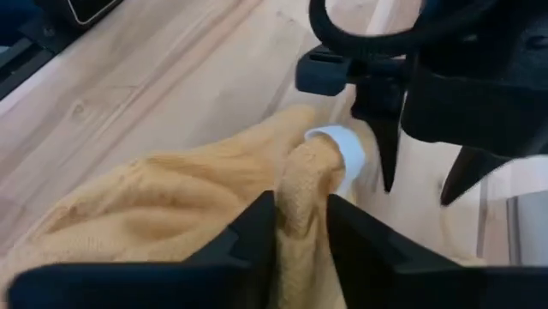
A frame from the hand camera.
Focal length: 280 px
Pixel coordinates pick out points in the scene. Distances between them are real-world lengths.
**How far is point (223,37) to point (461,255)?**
28 centimeters

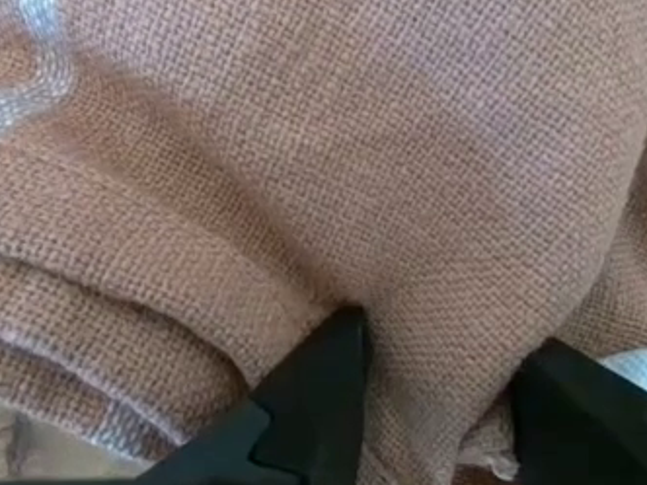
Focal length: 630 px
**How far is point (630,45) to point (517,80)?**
2 centimeters

